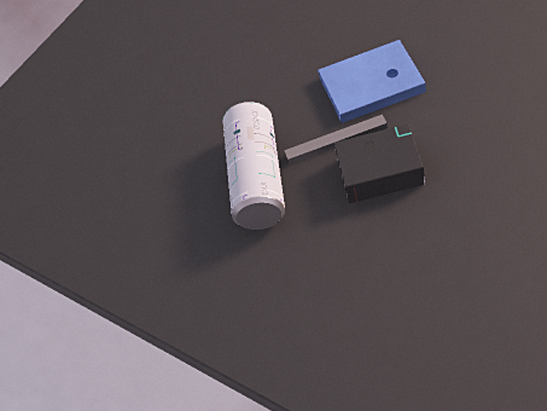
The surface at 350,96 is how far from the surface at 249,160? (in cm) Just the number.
15
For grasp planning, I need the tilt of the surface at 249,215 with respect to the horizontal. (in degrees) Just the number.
90
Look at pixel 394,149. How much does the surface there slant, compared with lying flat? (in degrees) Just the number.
0
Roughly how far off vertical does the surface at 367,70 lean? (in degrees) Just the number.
90
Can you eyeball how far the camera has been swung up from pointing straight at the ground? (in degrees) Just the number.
37
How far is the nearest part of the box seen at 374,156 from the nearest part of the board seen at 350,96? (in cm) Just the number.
5
